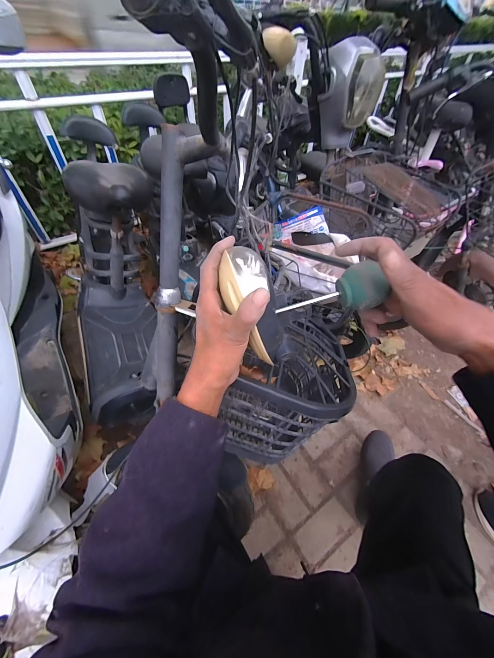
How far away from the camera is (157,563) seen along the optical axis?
0.761 ft

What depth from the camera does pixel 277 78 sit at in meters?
0.69

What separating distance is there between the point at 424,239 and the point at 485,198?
0.50 m

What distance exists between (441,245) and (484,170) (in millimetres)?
361

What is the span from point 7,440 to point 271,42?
845 mm

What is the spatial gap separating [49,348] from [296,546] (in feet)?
3.36

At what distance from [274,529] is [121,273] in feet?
3.25

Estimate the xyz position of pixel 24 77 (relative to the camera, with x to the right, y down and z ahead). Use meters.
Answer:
(-0.987, -1.116, 1.169)

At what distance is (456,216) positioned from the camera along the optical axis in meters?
1.13

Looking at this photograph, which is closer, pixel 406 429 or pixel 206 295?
pixel 206 295

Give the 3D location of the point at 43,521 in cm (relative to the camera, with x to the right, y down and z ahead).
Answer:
(-38.5, 36.4, 49.8)

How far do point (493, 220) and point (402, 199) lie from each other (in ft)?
1.09

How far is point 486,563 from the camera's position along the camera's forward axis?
0.81 metres

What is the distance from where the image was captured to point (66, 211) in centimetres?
158.0

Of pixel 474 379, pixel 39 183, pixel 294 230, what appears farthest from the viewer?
pixel 39 183

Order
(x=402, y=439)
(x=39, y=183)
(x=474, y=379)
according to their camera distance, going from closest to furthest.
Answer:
(x=474, y=379), (x=402, y=439), (x=39, y=183)

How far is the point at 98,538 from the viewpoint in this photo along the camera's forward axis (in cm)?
24.1

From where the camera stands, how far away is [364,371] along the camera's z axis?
3.885ft

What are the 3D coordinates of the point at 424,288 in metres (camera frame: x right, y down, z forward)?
(0.149, -0.034, 0.222)

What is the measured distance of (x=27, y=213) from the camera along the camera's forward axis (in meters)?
1.46

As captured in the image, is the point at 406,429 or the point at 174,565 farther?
the point at 406,429

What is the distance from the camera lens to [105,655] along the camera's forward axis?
19.0cm

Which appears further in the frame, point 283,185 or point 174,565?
point 283,185
